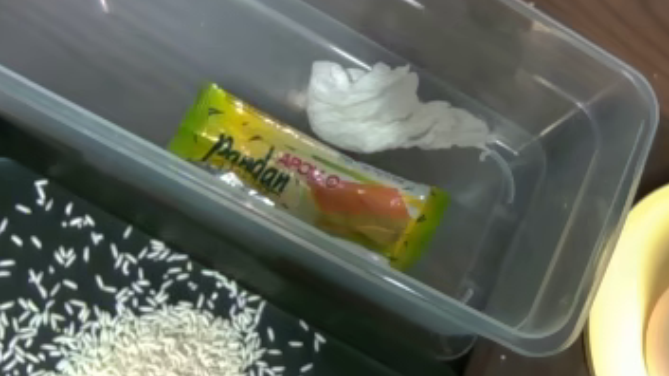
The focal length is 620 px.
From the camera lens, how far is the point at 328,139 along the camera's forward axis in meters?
0.314

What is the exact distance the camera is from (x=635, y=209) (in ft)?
1.107

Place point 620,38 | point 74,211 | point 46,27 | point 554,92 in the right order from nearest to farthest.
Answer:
point 554,92 < point 74,211 < point 46,27 < point 620,38

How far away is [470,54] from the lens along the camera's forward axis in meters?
0.296

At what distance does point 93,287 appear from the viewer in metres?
0.298

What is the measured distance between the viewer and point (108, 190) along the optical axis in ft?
1.002

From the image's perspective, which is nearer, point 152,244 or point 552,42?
point 552,42

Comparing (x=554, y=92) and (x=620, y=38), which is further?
(x=620, y=38)

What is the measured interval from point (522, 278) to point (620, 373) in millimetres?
95

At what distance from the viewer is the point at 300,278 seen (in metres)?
0.301

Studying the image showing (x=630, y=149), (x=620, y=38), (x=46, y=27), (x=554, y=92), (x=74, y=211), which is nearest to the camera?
(x=630, y=149)

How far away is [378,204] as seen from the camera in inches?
12.20

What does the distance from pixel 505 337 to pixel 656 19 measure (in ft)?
0.935

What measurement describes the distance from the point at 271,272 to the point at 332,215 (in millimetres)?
41

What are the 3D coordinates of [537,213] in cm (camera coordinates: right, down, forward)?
(10.6, 1.3, 31.2)

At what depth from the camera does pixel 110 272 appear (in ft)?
0.989

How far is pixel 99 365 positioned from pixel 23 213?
0.264ft

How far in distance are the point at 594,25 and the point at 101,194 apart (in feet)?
1.007

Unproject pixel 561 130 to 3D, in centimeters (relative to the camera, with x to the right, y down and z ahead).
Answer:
(11.5, -2.9, 30.4)

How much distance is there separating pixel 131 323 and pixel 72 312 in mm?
27

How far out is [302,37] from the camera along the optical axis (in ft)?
1.149

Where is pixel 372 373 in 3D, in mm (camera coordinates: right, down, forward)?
(19, 94, 305)
